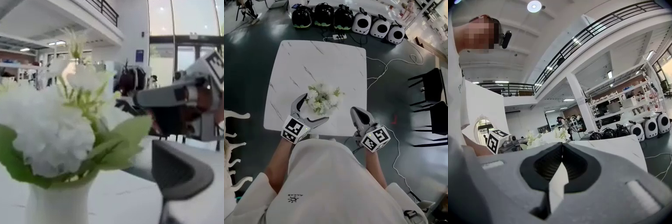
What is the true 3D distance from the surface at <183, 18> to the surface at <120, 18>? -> 2.45 metres
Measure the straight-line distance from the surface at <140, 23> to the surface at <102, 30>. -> 2.03 metres
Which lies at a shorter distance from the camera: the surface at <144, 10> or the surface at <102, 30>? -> the surface at <102, 30>
